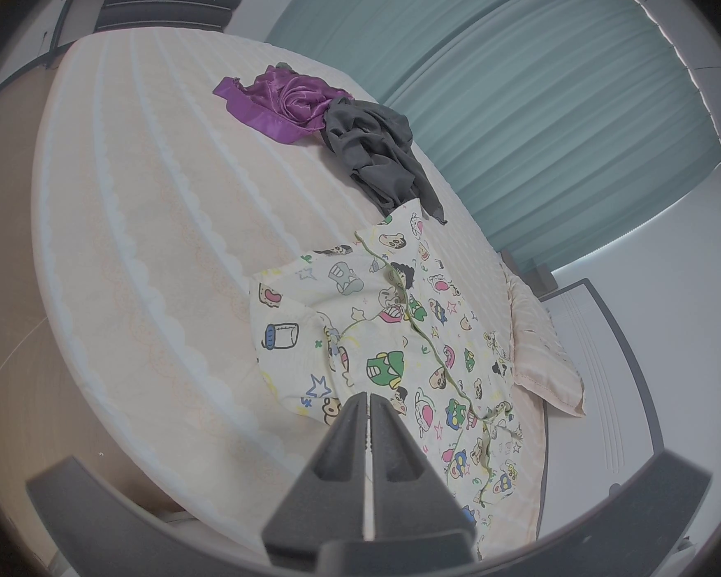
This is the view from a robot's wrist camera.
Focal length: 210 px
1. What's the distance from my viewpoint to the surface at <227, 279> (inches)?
The surface at <227, 279> sits about 6.8 inches away.
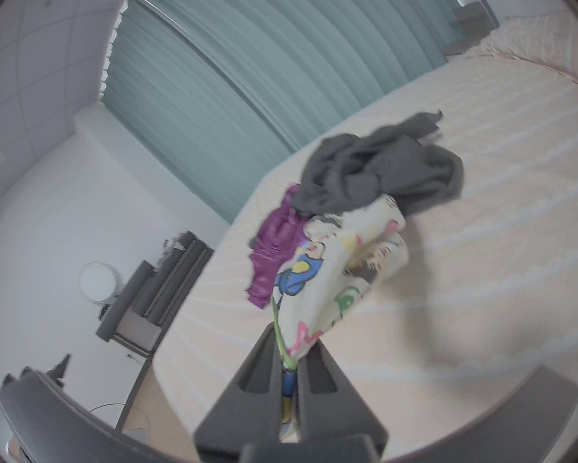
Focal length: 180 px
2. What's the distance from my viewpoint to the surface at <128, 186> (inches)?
The surface at <128, 186> sits about 71.6 inches away.
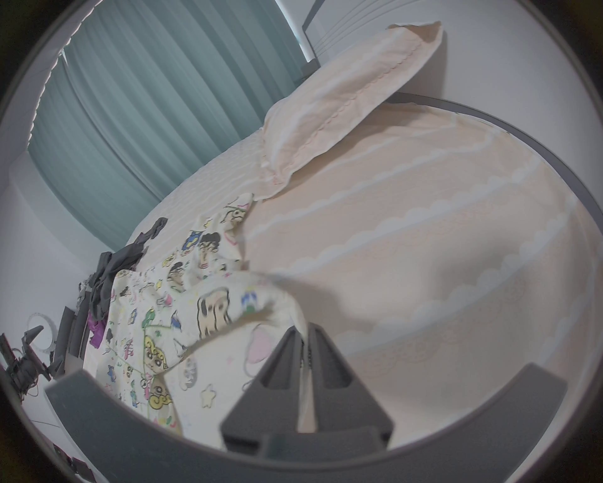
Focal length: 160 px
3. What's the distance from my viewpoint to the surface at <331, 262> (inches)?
The surface at <331, 262> sits about 5.2 inches away.
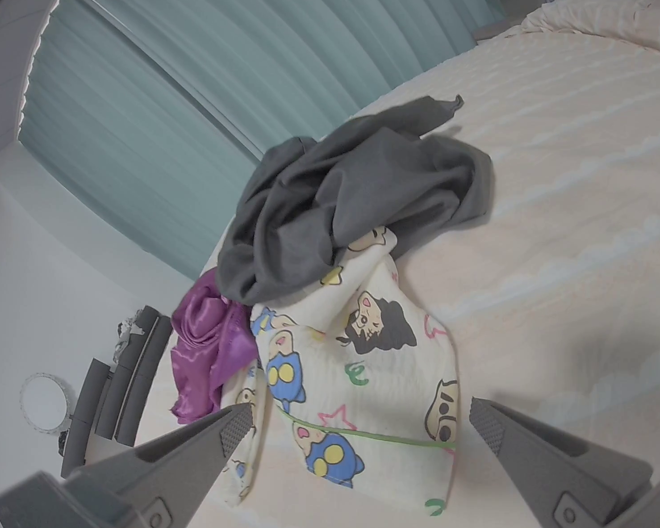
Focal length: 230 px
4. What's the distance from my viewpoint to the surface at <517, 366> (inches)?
The surface at <517, 366> sits about 3.4 inches away.
